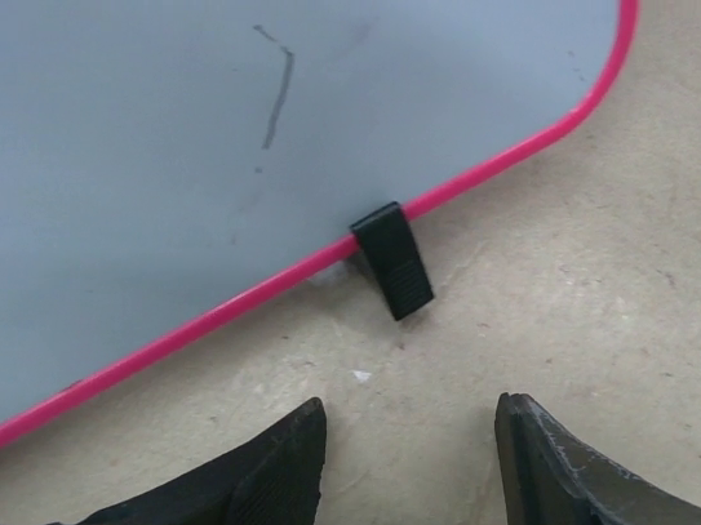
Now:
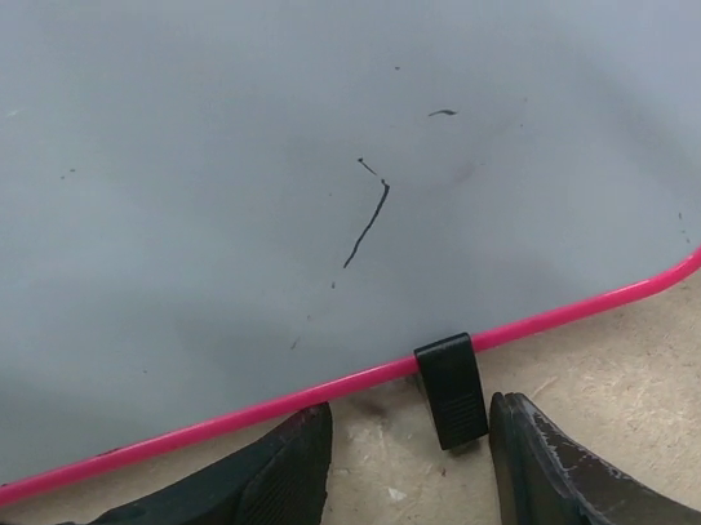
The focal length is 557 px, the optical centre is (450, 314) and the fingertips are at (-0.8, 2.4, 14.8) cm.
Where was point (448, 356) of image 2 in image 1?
[383, 226]
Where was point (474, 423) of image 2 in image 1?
[420, 290]
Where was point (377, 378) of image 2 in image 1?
[321, 263]
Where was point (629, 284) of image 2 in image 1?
[537, 131]
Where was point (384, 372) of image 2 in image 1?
[326, 255]
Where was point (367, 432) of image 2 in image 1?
[322, 327]
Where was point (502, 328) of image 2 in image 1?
[429, 192]
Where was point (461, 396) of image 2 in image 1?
[402, 264]
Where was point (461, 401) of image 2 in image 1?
[403, 269]
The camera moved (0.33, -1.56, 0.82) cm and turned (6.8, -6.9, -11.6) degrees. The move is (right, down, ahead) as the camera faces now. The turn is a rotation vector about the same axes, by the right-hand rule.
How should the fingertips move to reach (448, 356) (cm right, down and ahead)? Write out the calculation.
Match in image 1: (383, 226)
Lens distortion: small
Without the rotation = (383, 226) rotated by (-6.8, 6.9, 11.6) degrees = (463, 288)
Shift in y = 288 - 356 = -68 px
Pixels from centre = 288 - 314 = -26 px
Depth = (focal length * move down - pixels from centre * move ahead) / shift = (557 * (-1.56) - (-26) * 0.82) / (-68) = (-868.92 - (-21.32)) / (-68) = -847.6 / (-68) = 12.5 cm
Right of the camera = (x - centre x) * depth / focal length = (448 - 450) * 12.5 / 557 = 0.0 cm
Down from the camera = (y - centre y) * depth / focal length = (356 - 314) * 12.5 / 557 = 0.9 cm
Offset = (right, down, depth) - fingertips = (0.0, 0.9, 12.5) - (-0.8, 2.4, 14.8) = (0.8, -1.5, -2.3) cm
Between the fingers? no
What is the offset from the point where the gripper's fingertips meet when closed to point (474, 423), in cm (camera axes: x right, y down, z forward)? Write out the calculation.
Match in image 1: (420, 290)
Lens distortion: small
Without the rotation = (420, 290) rotated by (-6.8, 6.9, 11.6) degrees = (486, 357)
Shift in y = 357 - 423 = -66 px
Pixels from centre = 357 - 314 = 43 px
Depth = (focal length * move down - pixels from centre * move ahead) / shift = (557 * (-1.56) - 43 * 0.82) / (-66) = (-868.92 - 35.26) / (-66) = -904.18 / (-66) = 13.7 cm
Right of the camera = (x - centre x) * depth / focal length = (474 - 450) * 13.7 / 557 = 0.6 cm
Down from the camera = (y - centre y) * depth / focal length = (423 - 314) * 13.7 / 557 = 2.7 cm
Offset = (right, down, depth) - fingertips = (0.6, 2.7, 13.7) - (-0.8, 2.4, 14.8) = (1.4, 0.3, -1.1) cm
Between the fingers? yes
